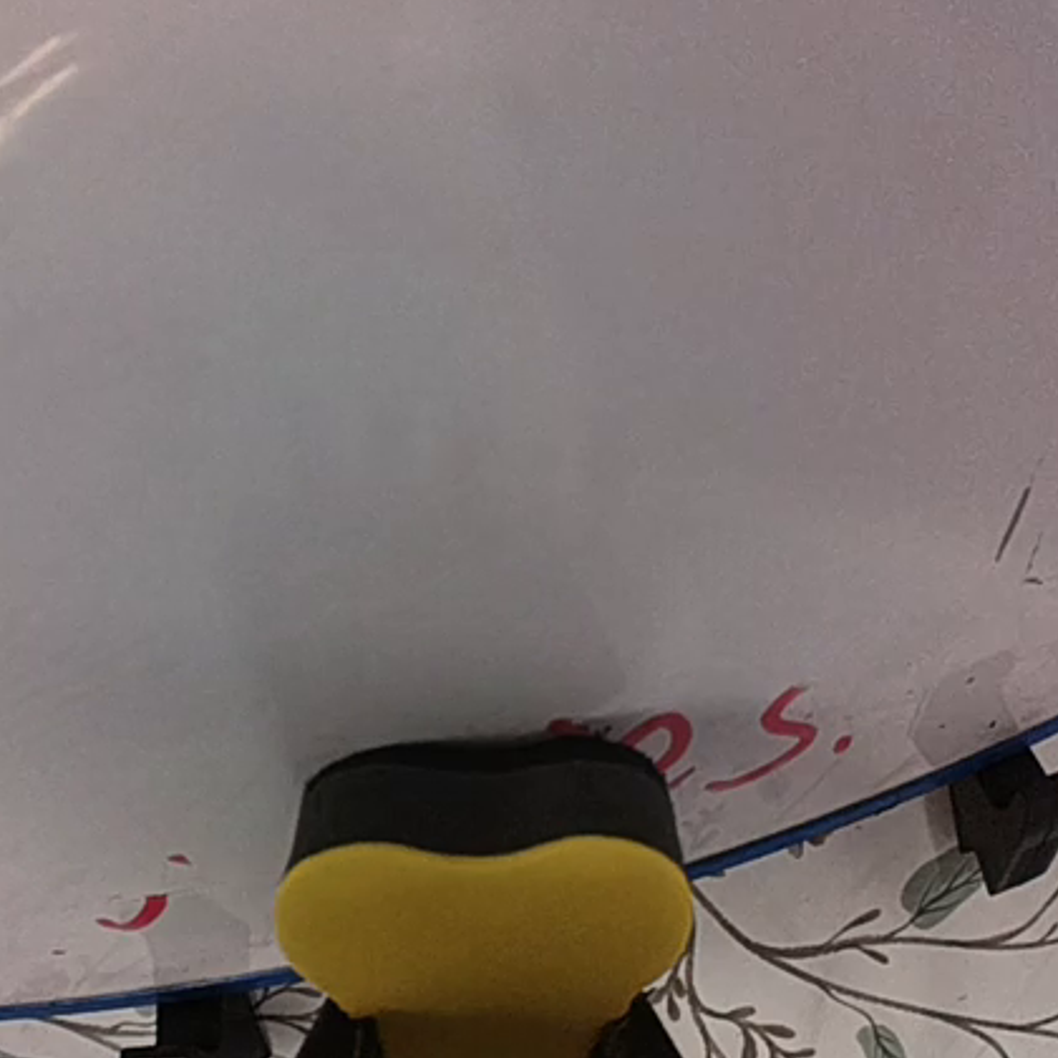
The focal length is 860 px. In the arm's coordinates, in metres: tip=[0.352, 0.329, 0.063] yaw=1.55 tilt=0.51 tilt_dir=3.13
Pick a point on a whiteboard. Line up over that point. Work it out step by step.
Whiteboard: pixel (222, 376)
Where the gripper would land: (487, 995)
Gap right in the image ≈ -0.016 m
Gap up in the image ≈ 0.063 m
Image right, in the arm's axes = (cos(yaw), sin(yaw)) = (cos(1.55), sin(1.55)) = (0.021, 1.000)
Image up, in the arm's axes = (-sin(yaw), cos(yaw)) = (-1.000, 0.021)
Move = gap right · image right + gap up · image up = -0.016 · (0.021, 1.000) + 0.063 · (-1.000, 0.021) = (-0.063, -0.015) m
New position = tip + move = (0.352, 0.329) + (-0.063, -0.015) = (0.289, 0.314) m
Distance to move = √((-0.063)² + (-0.015)²) = 0.065 m
Lined up before the move (within 0.02 m)? 0.065 ≥ 0.02, so no
